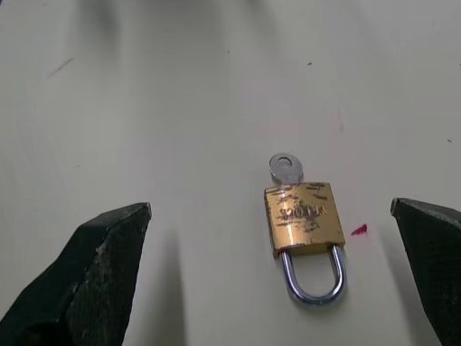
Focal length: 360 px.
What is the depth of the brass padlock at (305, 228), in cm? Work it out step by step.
Physical size ≈ 2.3 cm
Edges: (270, 234), (339, 223)
Apparent size = √((339 - 270)² + (234 - 223)²) = 70 px
Depth = focal length × physical size / apparent size = 360 × 2.3 / 70 = 11.8 cm
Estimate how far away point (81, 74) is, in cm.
17.2
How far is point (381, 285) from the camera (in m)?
0.115
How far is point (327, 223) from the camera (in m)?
0.119
